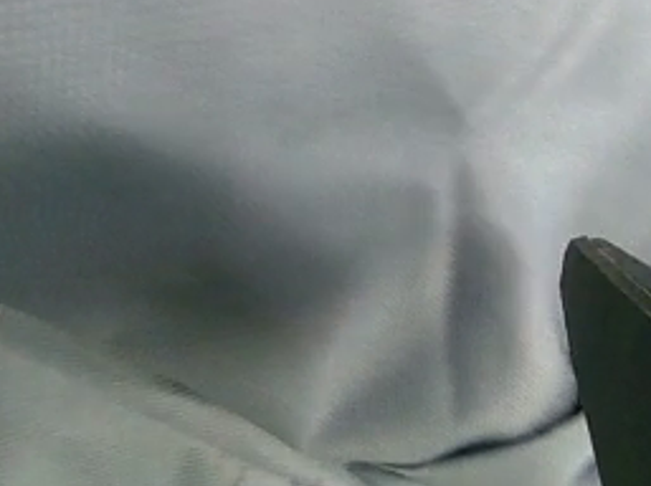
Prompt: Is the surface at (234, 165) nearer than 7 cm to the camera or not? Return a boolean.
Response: false

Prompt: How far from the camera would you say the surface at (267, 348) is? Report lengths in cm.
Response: 14.9 cm

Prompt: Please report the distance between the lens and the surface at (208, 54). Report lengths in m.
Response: 0.112 m

